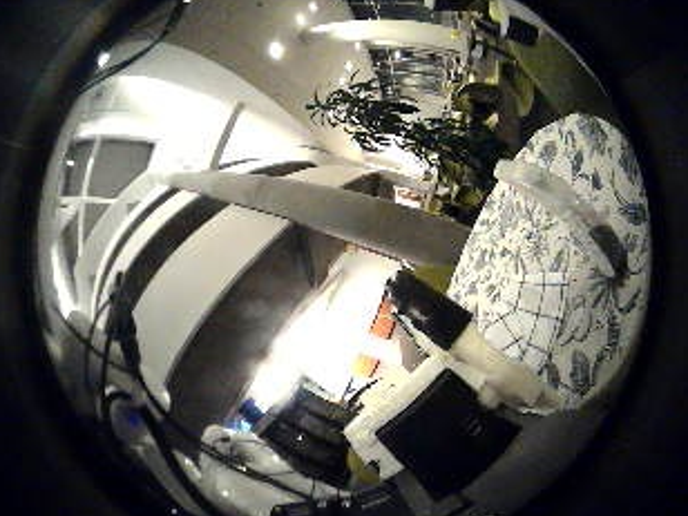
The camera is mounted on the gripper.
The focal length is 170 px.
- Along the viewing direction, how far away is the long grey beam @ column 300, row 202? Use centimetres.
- Roughly 217.9 centimetres from the viewpoint.
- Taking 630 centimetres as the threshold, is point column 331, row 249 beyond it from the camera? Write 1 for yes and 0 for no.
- 0
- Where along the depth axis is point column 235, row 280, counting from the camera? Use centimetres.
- Somewhere near 167.9 centimetres.
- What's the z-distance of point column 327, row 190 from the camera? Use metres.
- 2.095 metres, roughly.
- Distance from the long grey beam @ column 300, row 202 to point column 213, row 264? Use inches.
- Estimated: 54.0 inches.
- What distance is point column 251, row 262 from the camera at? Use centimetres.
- 185.1 centimetres.
